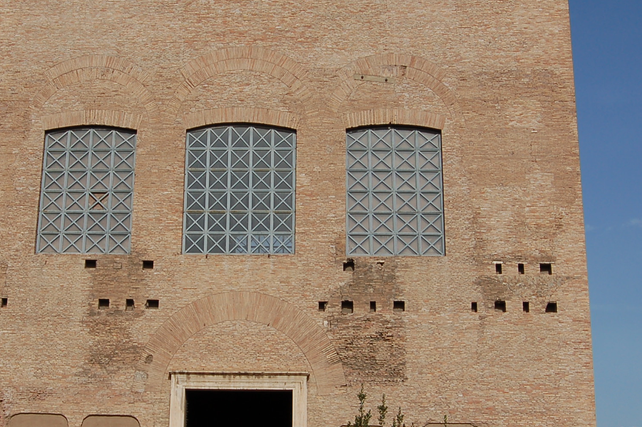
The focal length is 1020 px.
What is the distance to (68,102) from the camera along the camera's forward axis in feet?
63.0

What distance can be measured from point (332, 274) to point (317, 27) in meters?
4.95

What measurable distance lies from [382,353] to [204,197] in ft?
14.2

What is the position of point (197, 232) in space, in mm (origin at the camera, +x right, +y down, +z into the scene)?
(-2230, 339, 18376)

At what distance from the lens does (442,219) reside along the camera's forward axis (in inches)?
733

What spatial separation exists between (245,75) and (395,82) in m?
2.84

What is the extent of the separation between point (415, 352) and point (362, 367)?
95 centimetres

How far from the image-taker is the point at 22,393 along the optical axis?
56.5ft

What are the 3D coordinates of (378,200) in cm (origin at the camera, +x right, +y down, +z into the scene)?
(104, -24, 1873)

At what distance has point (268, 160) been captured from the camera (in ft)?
62.3

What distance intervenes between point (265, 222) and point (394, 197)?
2.41 metres

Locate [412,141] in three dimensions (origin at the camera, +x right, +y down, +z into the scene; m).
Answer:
(1.70, -1.34, 19.18)

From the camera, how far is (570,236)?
60.5 ft

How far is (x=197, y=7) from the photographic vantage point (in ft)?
65.3

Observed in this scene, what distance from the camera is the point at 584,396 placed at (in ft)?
57.2

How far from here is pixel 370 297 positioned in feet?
58.9

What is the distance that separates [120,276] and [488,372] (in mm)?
6611

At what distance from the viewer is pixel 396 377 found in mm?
17451
